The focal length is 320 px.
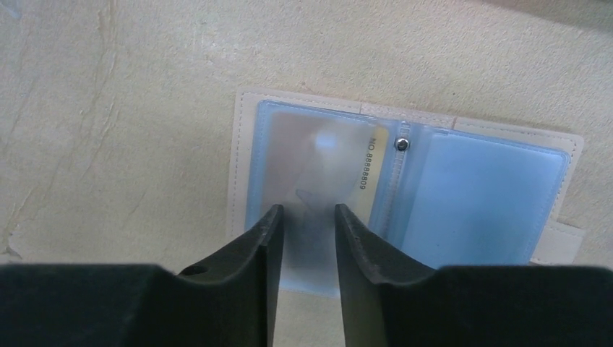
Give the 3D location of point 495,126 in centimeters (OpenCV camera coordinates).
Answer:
(8.4, -2.4, 14.4)

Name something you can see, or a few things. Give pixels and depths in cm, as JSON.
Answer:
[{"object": "pale card", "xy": [325, 155], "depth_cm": 15.3}, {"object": "tan card holder", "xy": [238, 155], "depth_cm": 15.8}]

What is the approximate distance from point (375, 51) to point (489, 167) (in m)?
0.075

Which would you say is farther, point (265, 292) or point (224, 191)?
point (224, 191)

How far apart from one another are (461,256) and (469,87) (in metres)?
0.082

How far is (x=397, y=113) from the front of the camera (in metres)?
0.146

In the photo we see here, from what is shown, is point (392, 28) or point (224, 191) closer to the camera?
point (392, 28)

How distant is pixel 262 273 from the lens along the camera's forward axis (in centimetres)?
7.8

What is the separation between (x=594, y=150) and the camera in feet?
0.468

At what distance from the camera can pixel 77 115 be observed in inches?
6.32

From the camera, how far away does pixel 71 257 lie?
18.3 centimetres

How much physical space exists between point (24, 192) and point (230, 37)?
14.7 centimetres

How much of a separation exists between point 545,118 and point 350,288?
4.97 inches

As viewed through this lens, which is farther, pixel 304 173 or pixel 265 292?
pixel 304 173

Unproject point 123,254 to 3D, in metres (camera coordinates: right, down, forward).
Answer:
(-0.109, 0.043, 0.179)

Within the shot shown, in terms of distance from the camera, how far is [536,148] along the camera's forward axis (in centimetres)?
14.4

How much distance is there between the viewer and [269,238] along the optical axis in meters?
0.101

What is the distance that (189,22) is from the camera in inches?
5.70
